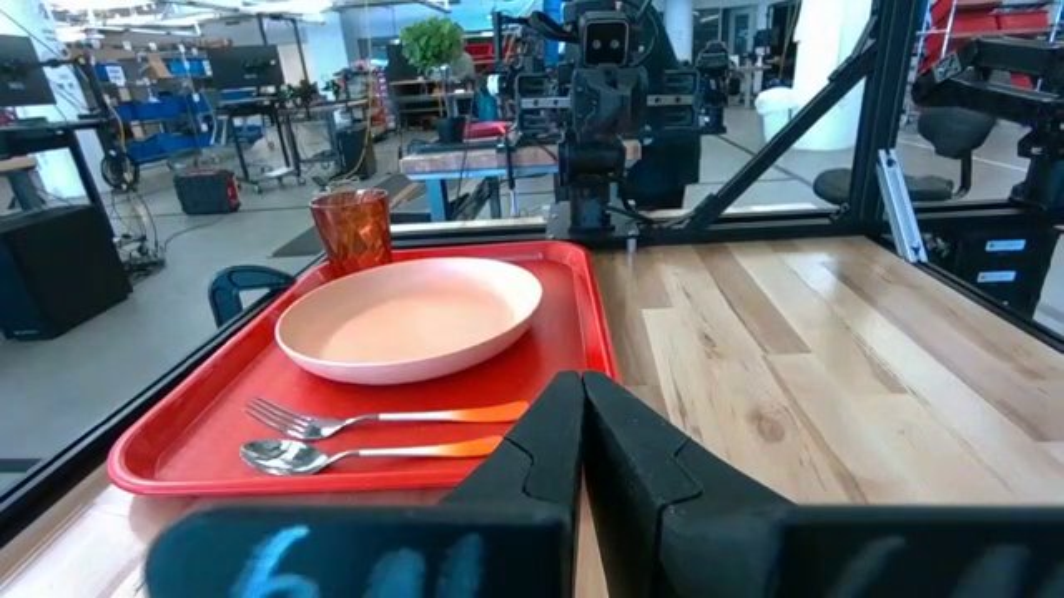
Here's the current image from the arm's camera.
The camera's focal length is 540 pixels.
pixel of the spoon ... (351, 449)
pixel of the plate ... (411, 313)
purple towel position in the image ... not visible
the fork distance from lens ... 0.41 meters
